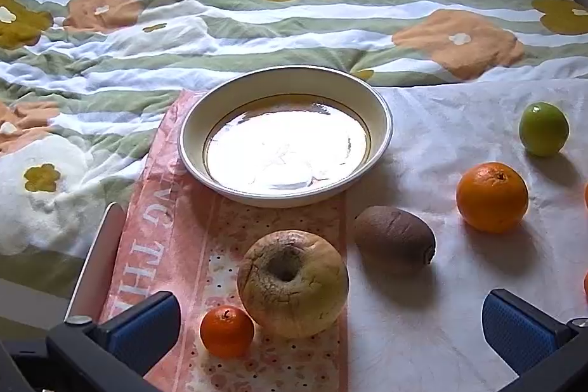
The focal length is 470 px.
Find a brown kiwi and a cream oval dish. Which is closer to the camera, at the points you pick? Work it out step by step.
Brown kiwi: pixel (395, 240), depth ≈ 34.1 cm
Cream oval dish: pixel (278, 137), depth ≈ 46.5 cm
Compare the depths: 34.1 < 46.5
Closer to the camera: brown kiwi
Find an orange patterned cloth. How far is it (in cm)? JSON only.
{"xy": [187, 238], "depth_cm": 38.7}
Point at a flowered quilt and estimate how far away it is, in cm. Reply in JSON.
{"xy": [28, 91], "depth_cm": 91.5}
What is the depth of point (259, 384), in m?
0.298
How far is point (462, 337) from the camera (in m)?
0.317
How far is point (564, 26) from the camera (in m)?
1.033
